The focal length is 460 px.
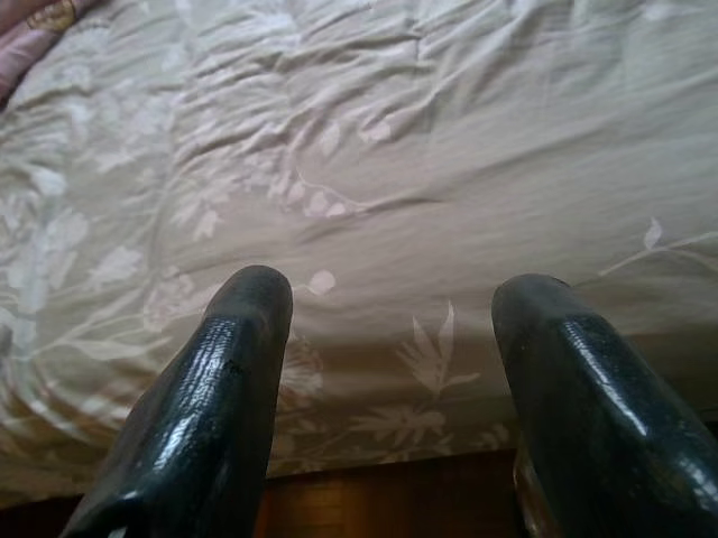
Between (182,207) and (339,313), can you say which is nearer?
(339,313)

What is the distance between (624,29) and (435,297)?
27.3 cm

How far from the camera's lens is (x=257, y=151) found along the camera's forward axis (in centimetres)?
43.3

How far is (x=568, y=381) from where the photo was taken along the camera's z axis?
6.7cm

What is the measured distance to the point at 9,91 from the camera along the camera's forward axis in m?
0.651

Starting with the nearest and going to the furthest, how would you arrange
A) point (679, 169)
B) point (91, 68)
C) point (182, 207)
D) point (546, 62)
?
point (679, 169) < point (546, 62) < point (182, 207) < point (91, 68)

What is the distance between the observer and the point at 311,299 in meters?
0.342

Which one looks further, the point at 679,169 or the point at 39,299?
the point at 39,299

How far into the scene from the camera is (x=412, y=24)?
1.461ft

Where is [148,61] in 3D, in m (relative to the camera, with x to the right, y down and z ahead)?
(-0.270, -0.270, 0.578)

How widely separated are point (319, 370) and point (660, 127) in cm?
30.0

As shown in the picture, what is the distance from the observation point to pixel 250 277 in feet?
0.306

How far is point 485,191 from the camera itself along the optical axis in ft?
1.091

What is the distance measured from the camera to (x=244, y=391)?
0.064 meters

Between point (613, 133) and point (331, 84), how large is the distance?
0.258m

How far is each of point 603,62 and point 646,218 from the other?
0.146m

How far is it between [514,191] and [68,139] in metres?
0.528

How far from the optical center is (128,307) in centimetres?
40.0

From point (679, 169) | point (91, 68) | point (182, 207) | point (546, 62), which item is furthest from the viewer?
point (91, 68)

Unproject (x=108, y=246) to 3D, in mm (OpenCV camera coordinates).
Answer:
(-246, -22, 442)

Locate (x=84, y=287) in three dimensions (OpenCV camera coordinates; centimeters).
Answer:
(-26.0, 1.8, 42.7)

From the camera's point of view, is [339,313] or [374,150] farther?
[374,150]

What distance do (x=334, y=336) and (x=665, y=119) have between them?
0.926 ft
